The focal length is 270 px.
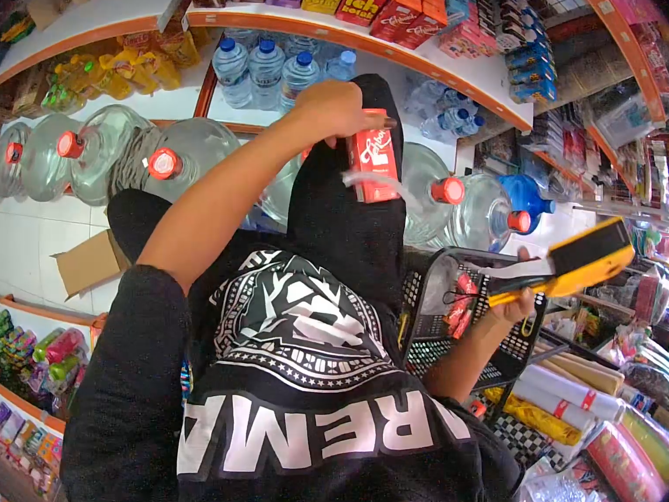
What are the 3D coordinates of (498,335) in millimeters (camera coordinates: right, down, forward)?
(247, 125, 332)

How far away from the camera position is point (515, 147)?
0.970 m

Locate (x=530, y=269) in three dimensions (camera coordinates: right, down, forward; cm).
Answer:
(23.0, 2.0, 25.2)

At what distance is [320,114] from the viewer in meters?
0.230

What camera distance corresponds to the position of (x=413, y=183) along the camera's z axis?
2.542 ft

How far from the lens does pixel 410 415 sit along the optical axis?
0.189 m

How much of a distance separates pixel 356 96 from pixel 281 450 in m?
0.321

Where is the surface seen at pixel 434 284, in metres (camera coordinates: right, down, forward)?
(0.338, 0.111, 0.859)

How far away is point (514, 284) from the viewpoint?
269mm

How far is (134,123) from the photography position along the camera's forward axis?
18.15 inches

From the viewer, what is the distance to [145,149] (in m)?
0.466

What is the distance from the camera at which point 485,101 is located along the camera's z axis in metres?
0.500

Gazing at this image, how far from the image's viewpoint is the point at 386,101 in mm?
389
